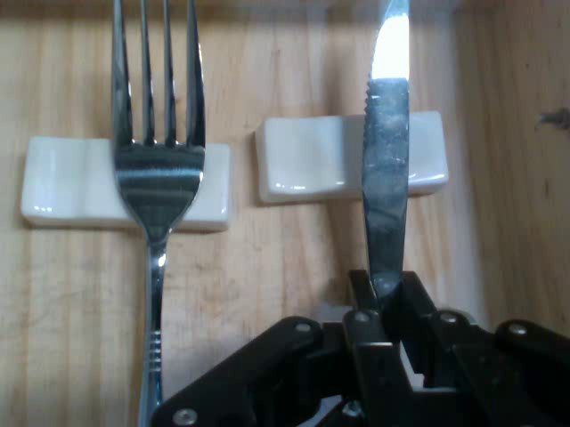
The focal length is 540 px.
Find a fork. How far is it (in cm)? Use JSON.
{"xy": [157, 177], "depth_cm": 20.7}
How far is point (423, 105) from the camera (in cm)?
24.5
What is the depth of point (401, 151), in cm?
18.5
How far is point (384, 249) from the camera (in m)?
0.18
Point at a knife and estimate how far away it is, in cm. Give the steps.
Location: (385, 177)
Opposite edges: (363, 155), (408, 155)
Size in pixels = 408 - 363 = 45 px
Real size ≈ 1.5 cm
Depth = focal length · real size / size in pixels = 540 · 1.5 / 45 = 18.0 cm
